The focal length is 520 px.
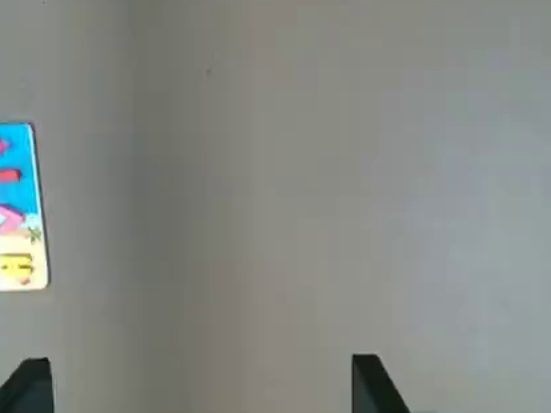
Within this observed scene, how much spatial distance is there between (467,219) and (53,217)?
42.9 centimetres

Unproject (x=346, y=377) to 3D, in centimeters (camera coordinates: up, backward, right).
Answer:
(-18.4, -57.4, 7.5)

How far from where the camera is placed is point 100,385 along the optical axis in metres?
0.57

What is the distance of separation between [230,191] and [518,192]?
0.949 ft

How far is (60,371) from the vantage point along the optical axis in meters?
0.56

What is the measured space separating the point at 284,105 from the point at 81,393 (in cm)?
38.8

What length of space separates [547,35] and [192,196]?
38.0cm

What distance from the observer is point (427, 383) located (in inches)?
22.70

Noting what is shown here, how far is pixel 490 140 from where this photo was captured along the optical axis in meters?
0.52

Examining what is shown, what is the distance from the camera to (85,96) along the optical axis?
50.4cm

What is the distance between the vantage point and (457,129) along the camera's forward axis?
0.52 m

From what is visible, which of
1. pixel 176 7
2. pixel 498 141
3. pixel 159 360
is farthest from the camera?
pixel 159 360

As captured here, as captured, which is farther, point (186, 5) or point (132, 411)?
point (132, 411)

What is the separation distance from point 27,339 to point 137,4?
1.243 ft

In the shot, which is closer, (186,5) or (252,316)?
(186,5)

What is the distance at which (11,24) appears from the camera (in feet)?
1.60

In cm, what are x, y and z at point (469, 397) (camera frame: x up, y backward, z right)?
(-20.5, -58.1, 20.7)

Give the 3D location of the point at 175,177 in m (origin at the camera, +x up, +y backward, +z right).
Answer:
(0.030, -0.524, -0.104)

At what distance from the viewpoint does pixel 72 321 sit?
55.3 centimetres

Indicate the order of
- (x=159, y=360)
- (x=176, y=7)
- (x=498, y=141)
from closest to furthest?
(x=176, y=7) → (x=498, y=141) → (x=159, y=360)

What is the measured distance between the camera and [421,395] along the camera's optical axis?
22.81 inches

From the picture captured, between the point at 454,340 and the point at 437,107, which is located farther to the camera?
the point at 454,340

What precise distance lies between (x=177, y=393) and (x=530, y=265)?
1.304 feet
